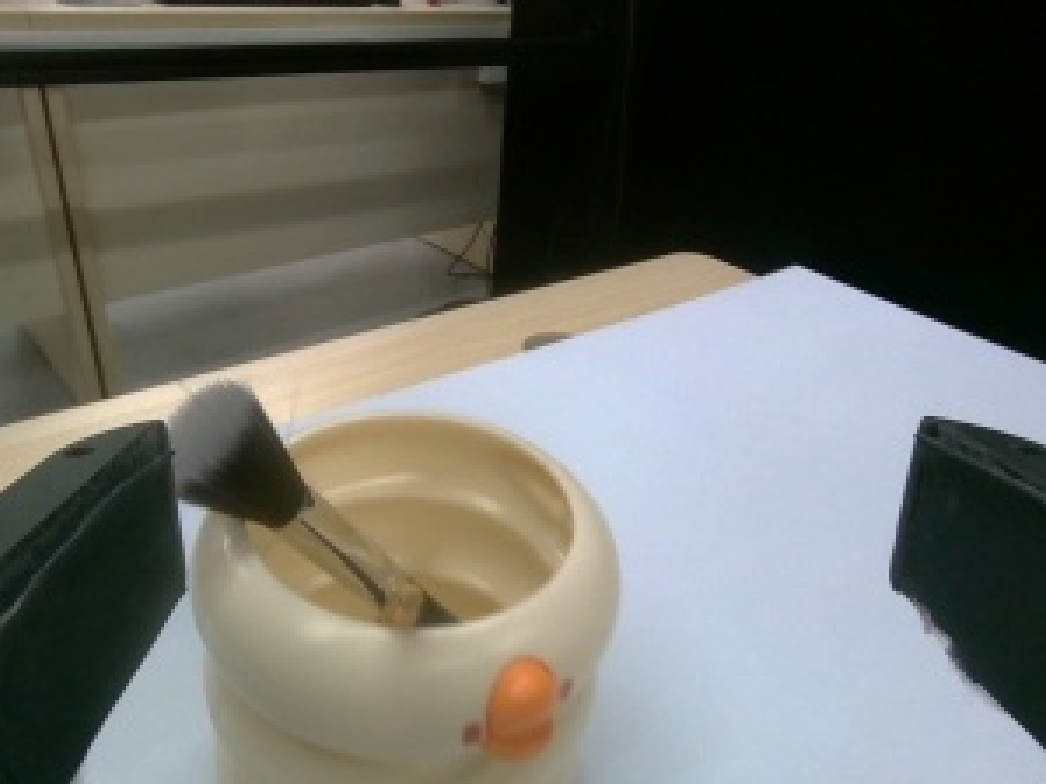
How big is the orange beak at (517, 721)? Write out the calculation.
Physical size ≈ 2.0 cm
Edges: (507, 758), (536, 661)
Apparent size = sqrt((536 - 507)^2 + (758 - 661)^2) = 101 px
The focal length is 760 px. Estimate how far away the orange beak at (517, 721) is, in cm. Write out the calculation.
Depth = focal length * physical size / apparent size = 760 * 2.0 / 101 = 15.0 cm
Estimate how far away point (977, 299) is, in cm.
95.6
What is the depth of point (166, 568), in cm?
8.8
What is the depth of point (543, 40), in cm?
127.7
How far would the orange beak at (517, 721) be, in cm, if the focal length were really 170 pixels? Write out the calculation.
Depth = focal length * physical size / apparent size = 170 * 2.0 / 101 = 3.4 cm
